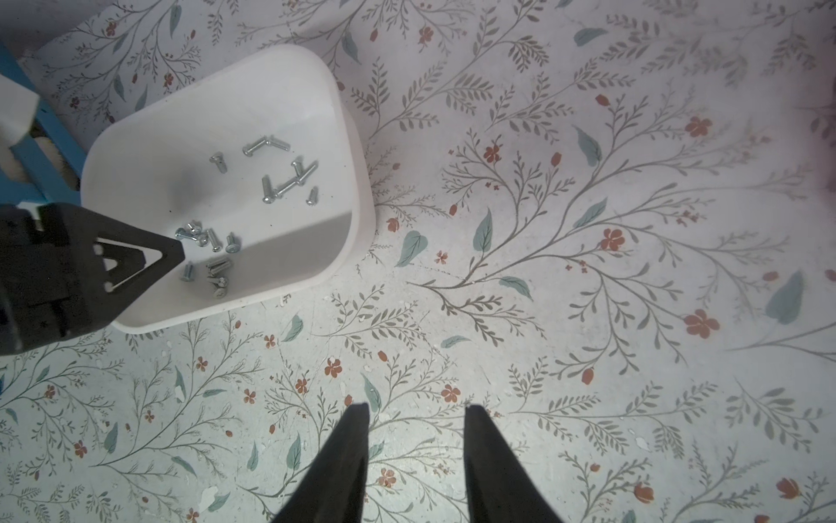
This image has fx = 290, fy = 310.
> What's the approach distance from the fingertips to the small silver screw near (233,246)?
19.1 centimetres
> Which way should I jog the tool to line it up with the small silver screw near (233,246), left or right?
left
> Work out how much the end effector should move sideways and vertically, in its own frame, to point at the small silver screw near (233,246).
left by 17.5 centimetres, then down by 3.0 centimetres
